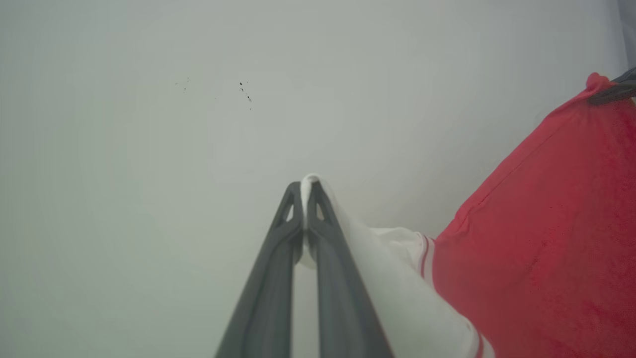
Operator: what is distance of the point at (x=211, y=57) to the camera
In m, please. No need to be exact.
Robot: The point at (x=211, y=57) sits about 0.38 meters away.
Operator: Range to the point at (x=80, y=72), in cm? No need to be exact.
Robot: The depth is 36 centimeters.
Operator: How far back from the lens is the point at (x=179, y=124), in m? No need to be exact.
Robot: 0.38 meters.
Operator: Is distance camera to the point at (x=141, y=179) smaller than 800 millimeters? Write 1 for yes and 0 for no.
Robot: 1
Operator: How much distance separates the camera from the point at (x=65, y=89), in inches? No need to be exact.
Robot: Somewhere near 14 inches.
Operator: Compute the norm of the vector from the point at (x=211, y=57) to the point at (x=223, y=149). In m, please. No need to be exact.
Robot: ~0.15 meters
